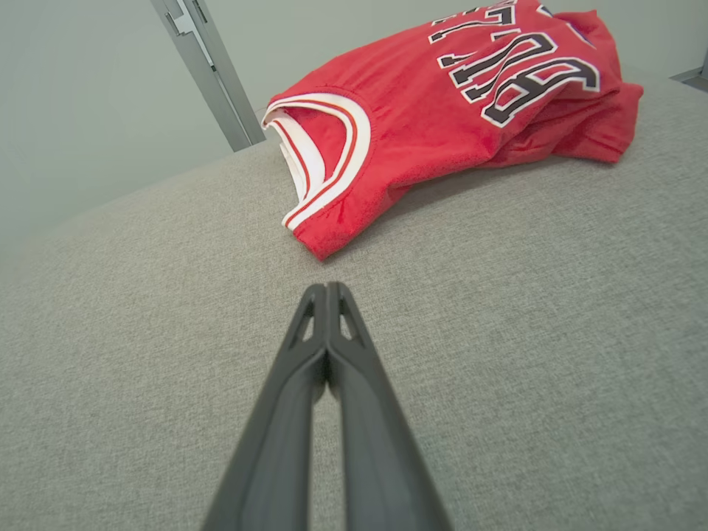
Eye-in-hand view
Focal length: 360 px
Q1. What's farther from the viewpoint: pixel (515, 344) or pixel (481, 71)? Tell me briefly.
A1. Seen from the camera, of pixel (515, 344) and pixel (481, 71) the further one is pixel (481, 71).

Q2. I need the actual distance from pixel (481, 71) to pixel (695, 31), not the on-screen one. Tell me briefly.
A2. Pixel (481, 71) and pixel (695, 31) sit about 0.855m from each other.

Q3. Distance, pixel (515, 344) to pixel (482, 229)? Tell me briefly.
A3. The Euclidean distance from pixel (515, 344) to pixel (482, 229) measures 0.071m.

Q4. camera to pixel (46, 316) distance pls
Tell me briefly.
A4. Pixel (46, 316) sits 0.272m from the camera.

Q5. I'd like the distance from the camera to pixel (498, 195). Tell me briefly.
A5. The z-distance from the camera to pixel (498, 195) is 0.229m.

Q6. How far from the camera would you say pixel (695, 31) is? Tell me briefly.
A6. Pixel (695, 31) is at a depth of 0.746m.

Q7. Estimate the real-world distance between pixel (437, 379) and pixel (498, 195). Tell me briefly.
A7. The straight-line distance between pixel (437, 379) and pixel (498, 195) is 0.123m.

